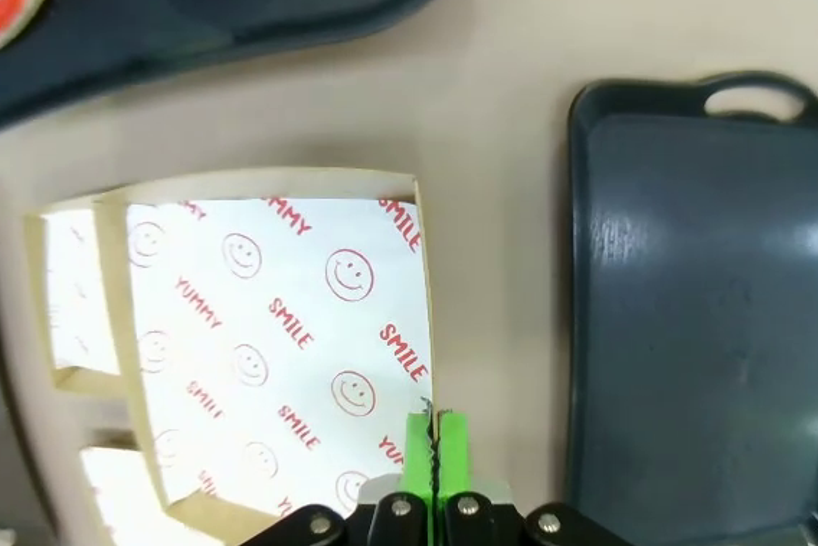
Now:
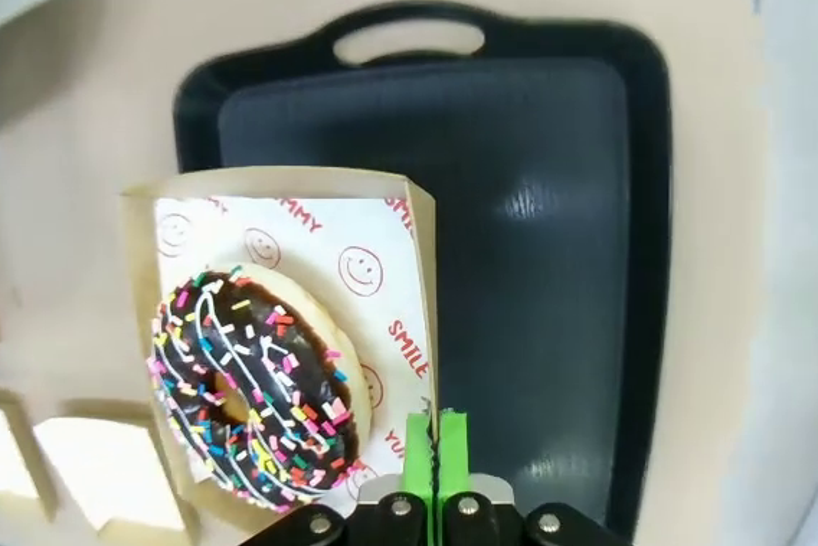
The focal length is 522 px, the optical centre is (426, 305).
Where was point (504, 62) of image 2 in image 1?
[803, 131]
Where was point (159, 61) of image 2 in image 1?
[510, 66]
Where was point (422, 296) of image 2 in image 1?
moved
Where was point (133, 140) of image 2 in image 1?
[472, 145]
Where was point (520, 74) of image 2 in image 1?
[812, 141]
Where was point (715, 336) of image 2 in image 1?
out of view
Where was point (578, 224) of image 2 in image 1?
out of view
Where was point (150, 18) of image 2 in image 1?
[496, 18]
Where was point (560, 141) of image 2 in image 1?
out of view
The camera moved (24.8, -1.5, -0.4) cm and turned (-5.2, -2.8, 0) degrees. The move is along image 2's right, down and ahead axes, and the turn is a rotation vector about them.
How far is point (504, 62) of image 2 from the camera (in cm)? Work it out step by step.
Same point in image 1: (803, 131)
Lens distortion: too large to triangulate
Depth by eye ≈ 27.6 cm
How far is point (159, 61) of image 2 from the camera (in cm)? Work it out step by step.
Same point in image 1: (510, 66)
Lens distortion: too large to triangulate
Depth by eye ≈ 29.2 cm
